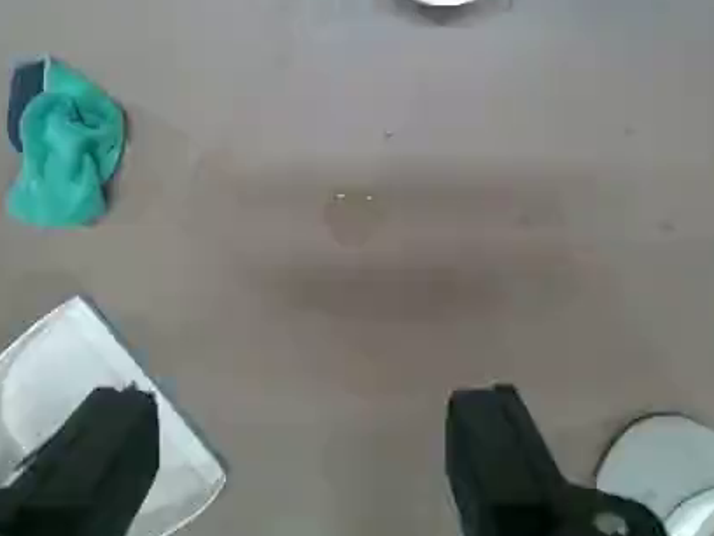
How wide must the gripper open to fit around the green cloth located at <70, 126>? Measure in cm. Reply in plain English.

The estimated width of the green cloth located at <70, 126> is 7.7 cm.

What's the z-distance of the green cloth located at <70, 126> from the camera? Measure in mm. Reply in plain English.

From the lens, the green cloth located at <70, 126> is about 541 mm away.

